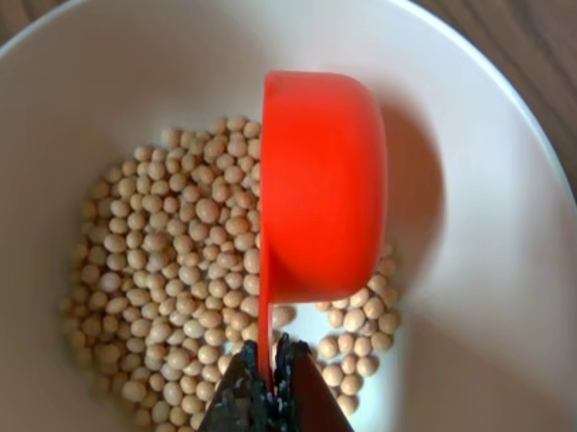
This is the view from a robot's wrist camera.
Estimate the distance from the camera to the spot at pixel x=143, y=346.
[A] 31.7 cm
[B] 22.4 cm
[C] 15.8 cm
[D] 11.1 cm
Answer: [C] 15.8 cm
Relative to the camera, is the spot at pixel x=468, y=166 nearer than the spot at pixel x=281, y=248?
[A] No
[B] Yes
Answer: [A] No
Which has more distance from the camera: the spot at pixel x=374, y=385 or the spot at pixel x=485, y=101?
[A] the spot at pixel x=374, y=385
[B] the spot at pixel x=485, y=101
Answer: [A] the spot at pixel x=374, y=385
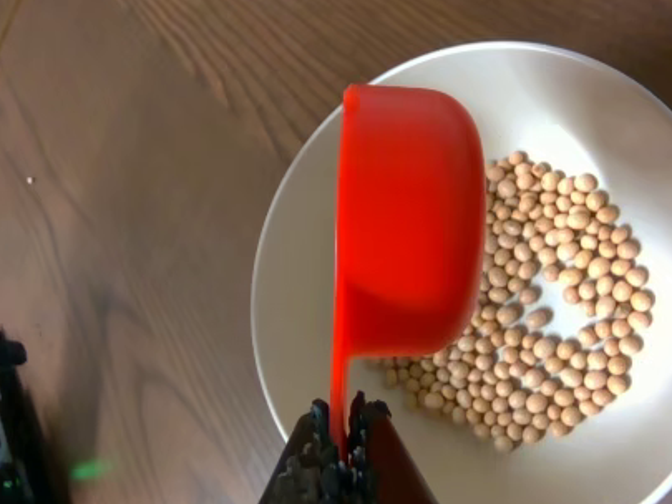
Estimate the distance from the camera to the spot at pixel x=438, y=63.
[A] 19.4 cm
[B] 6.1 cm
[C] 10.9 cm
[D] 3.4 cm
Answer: [A] 19.4 cm
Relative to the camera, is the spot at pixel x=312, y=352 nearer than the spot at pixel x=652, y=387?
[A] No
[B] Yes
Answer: [A] No
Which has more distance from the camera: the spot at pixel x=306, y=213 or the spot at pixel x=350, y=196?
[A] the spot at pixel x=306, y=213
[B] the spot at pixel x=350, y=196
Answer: [A] the spot at pixel x=306, y=213
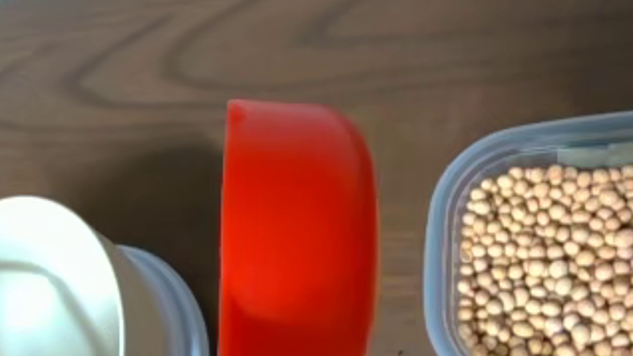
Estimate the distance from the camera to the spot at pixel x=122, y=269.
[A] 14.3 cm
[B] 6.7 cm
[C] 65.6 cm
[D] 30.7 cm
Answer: [D] 30.7 cm
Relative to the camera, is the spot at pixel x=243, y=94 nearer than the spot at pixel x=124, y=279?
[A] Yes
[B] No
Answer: [B] No
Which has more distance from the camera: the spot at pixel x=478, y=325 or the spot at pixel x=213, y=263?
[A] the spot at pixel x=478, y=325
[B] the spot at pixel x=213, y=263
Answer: [B] the spot at pixel x=213, y=263
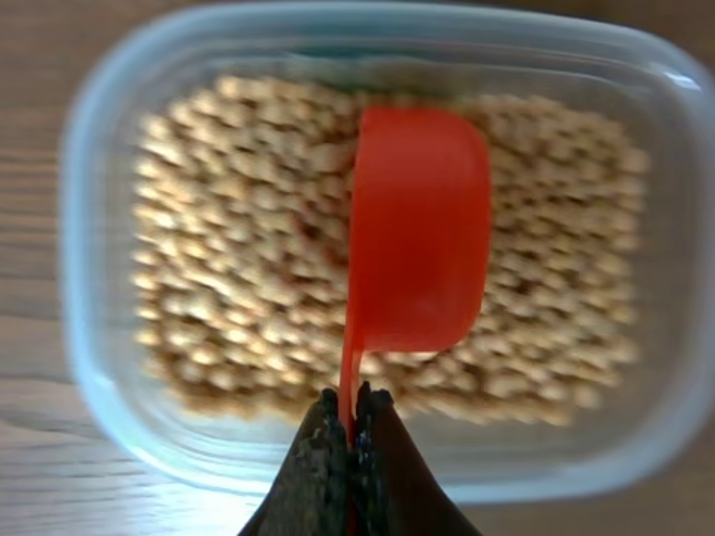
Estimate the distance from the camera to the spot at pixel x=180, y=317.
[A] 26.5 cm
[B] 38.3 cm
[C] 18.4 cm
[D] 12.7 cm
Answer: [D] 12.7 cm
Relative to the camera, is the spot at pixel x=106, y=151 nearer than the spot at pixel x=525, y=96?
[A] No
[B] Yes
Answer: [B] Yes
